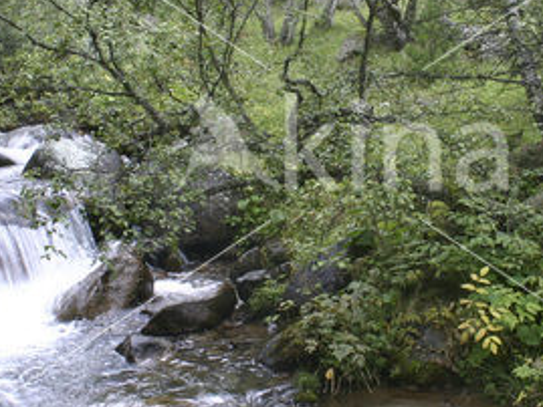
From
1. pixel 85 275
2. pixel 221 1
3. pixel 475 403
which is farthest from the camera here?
pixel 85 275

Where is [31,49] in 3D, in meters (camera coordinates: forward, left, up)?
(7.96, 2.60, 1.71)

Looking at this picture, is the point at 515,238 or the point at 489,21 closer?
the point at 515,238

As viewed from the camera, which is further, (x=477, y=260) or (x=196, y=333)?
(x=196, y=333)

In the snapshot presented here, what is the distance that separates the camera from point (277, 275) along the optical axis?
10.5 metres

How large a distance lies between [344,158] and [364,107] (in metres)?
0.63

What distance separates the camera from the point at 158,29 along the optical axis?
7332mm

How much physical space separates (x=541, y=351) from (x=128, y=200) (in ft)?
15.3

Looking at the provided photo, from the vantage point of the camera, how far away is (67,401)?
26.1 feet

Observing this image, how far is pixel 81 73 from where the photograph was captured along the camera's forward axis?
7.63 metres

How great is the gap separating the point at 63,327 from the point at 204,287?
196 cm

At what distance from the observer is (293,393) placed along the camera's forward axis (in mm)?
7743

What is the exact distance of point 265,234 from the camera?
11483 mm

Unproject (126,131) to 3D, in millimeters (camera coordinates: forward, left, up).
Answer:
(8303, 1641, 837)

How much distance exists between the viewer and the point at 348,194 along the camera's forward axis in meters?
7.45

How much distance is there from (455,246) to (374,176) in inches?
48.5

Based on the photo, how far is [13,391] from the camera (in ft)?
27.0

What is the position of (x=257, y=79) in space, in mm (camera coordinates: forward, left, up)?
(9382, 172, 1659)

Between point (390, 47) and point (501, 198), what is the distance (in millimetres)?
11111

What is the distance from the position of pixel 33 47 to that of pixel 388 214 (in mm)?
4200

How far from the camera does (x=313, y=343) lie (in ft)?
25.2

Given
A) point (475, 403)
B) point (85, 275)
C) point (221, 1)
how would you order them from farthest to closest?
point (85, 275) → point (221, 1) → point (475, 403)

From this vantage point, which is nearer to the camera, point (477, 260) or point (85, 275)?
point (477, 260)
